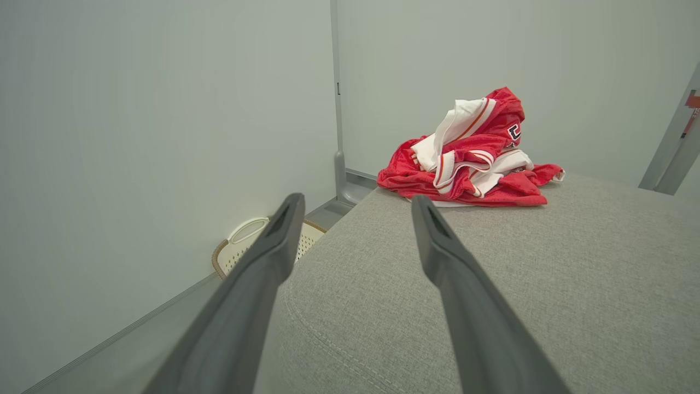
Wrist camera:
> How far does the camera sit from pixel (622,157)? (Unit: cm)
About 63.0 centimeters.
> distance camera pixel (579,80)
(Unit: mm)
About 622 millimeters from the camera.
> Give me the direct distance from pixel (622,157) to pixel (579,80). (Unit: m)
Straight line: 0.219 meters.
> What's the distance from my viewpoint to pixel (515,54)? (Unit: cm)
It's roughly 67.6 centimeters from the lens.
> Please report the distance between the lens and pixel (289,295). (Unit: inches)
11.7 inches, roughly.
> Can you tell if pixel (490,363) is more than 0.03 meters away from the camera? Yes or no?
Yes.
